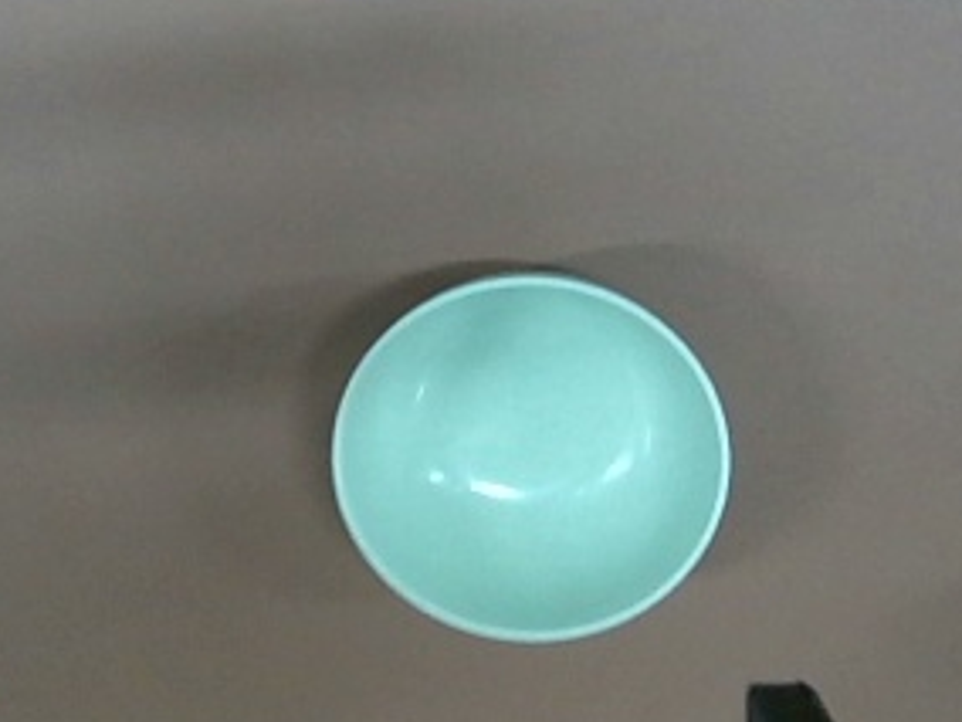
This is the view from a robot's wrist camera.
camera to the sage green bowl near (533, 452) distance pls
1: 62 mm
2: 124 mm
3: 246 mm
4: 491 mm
4: 491 mm
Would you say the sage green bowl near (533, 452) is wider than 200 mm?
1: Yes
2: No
2: No
